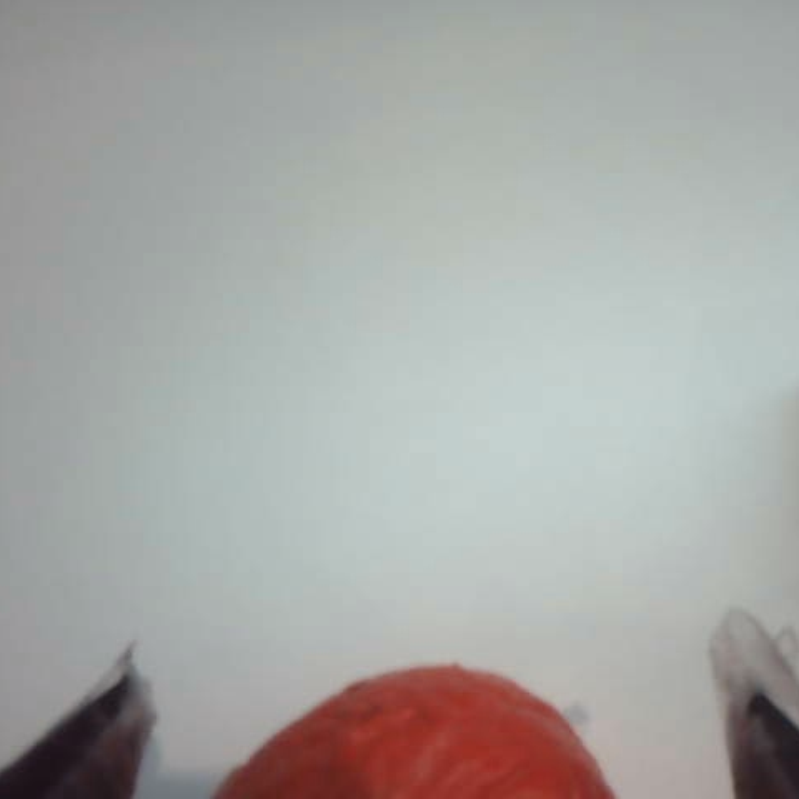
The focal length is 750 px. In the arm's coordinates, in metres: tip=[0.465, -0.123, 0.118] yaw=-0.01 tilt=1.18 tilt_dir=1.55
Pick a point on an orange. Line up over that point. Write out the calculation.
Orange: pixel (425, 739)
Spot straight below the gripper: (431, 741)
Gap right in the image ≈ -0.001 m
Gap up in the image ≈ 0.000 m
Image right, in the arm's axes = (cos(yaw), sin(yaw)) = (cos(-0.01), sin(-0.01)) = (1.000, -0.010)
Image up, in the arm's axes = (-sin(yaw), cos(yaw)) = (0.010, 1.000)
Move = gap right * image right + gap up * image up = -0.001 * (1.000, -0.010) + 0.000 * (0.010, 1.000) = (-0.001, 0.000) m
Target = tip + move = (0.465, -0.123) + (-0.001, 0.000) = (0.464, -0.123) m
Distance to move = sqrt((-0.001)^2 + 0.000^2) = 0.001 m
Lined up to begin with (within 0.02 m)? 0.001 < 0.02, so yes
